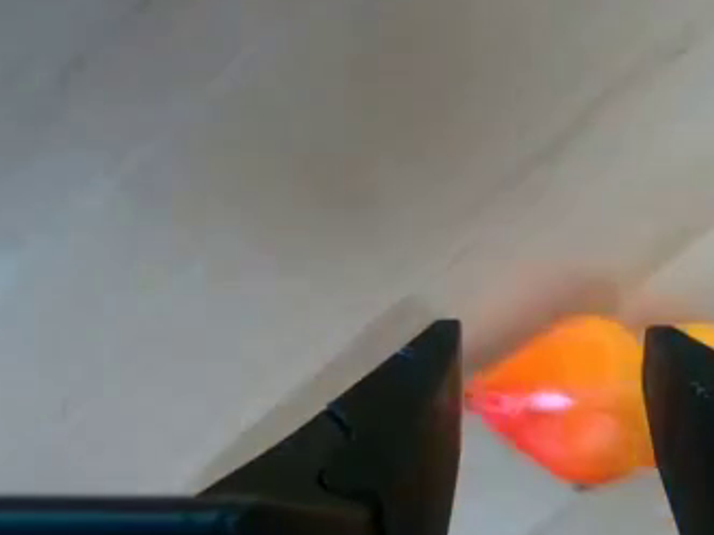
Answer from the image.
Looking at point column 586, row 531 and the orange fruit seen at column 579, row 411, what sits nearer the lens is the orange fruit seen at column 579, row 411.
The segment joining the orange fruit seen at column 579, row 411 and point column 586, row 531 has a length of 74 mm.
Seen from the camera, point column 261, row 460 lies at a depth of 67 mm.
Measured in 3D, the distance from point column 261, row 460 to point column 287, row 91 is 60 mm.
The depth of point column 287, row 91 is 108 mm.
